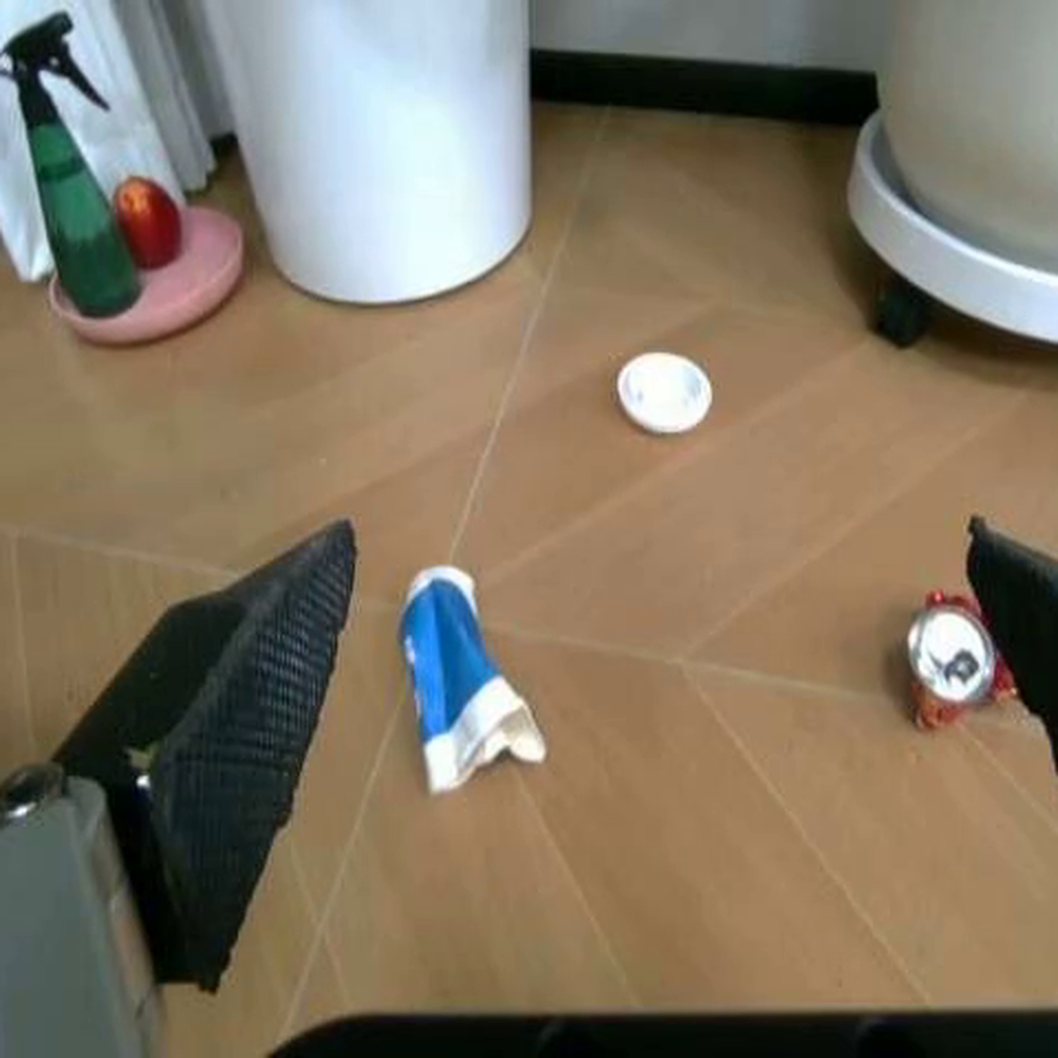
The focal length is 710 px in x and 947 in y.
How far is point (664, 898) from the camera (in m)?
0.45
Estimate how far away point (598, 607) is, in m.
0.57
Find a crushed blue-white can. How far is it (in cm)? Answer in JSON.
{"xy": [461, 704], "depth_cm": 47.5}
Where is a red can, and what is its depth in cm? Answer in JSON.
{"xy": [953, 653], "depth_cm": 48.2}
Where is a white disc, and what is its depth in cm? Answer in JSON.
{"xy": [662, 393], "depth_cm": 70.4}
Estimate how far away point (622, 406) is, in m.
0.72
